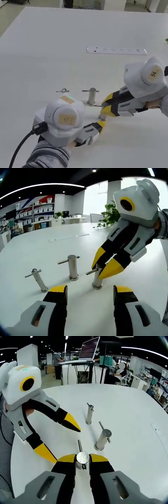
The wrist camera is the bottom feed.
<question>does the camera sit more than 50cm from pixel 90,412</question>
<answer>No</answer>
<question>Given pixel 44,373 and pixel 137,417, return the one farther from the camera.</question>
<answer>Pixel 44,373</answer>
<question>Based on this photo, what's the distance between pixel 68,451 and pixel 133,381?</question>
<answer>367.0cm</answer>
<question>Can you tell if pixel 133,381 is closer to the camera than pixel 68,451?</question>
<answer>No</answer>
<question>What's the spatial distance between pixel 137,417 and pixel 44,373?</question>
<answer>547.2cm</answer>
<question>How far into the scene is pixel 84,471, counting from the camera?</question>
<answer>13.4cm</answer>
